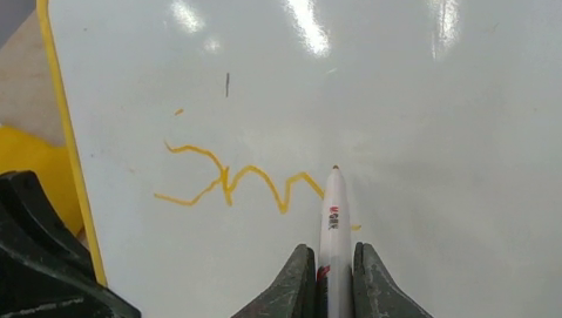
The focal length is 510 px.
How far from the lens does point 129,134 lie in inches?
10.81

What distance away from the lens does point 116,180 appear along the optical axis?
288 mm

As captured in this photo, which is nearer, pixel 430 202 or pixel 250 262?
pixel 430 202

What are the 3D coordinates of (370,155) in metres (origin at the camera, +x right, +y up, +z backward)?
(0.040, 0.001, -0.221)

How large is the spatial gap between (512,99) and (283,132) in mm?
101

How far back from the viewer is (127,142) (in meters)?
0.277

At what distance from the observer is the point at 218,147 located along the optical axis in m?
0.254

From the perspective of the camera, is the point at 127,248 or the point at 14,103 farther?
the point at 14,103

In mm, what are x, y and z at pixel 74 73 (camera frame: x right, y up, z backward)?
(-104, 43, -277)

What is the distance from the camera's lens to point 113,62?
0.265 m

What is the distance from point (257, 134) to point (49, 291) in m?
0.171

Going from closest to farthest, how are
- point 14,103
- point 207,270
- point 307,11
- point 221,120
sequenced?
point 307,11 → point 221,120 → point 207,270 → point 14,103

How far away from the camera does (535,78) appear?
0.601ft

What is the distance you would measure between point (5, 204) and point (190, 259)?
0.132 metres

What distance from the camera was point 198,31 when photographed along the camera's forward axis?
240 millimetres

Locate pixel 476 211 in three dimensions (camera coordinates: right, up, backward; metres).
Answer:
(0.084, -0.022, -0.207)

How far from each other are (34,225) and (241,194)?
154mm

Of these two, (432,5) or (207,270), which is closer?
(432,5)

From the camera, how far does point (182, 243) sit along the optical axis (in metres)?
0.283

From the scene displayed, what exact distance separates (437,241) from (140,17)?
17.2 centimetres

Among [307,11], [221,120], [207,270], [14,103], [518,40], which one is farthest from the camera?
[14,103]

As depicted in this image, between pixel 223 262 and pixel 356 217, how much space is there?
82mm

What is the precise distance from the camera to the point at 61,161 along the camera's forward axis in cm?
49.6
